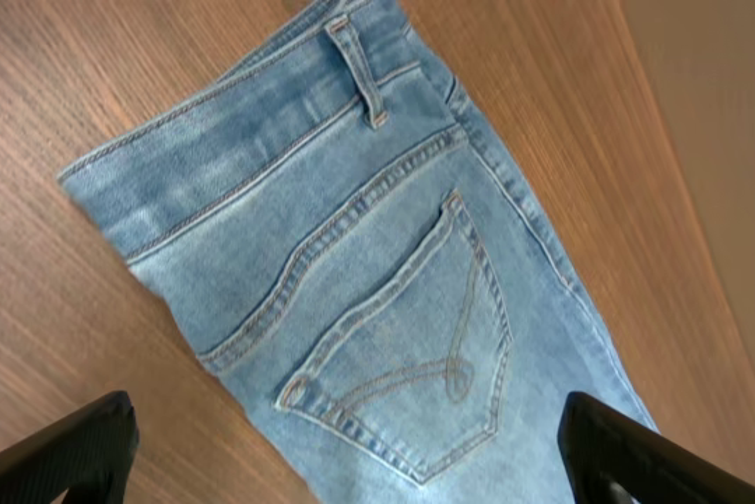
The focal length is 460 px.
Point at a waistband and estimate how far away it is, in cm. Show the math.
Location: (157, 181)
Endpoints: (219, 78), (276, 165)
Apparent size = sqrt((276 - 219)^2 + (165 - 78)^2) = 104 px
Real size ≈ 4.7 cm
Distance = focal length * real size / apparent size = 460 * 4.7 / 104 = 20.8 cm
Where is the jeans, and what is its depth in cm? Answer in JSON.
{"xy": [315, 205], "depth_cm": 23.7}
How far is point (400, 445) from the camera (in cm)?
26.5
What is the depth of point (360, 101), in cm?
24.7
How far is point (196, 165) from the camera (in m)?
0.206
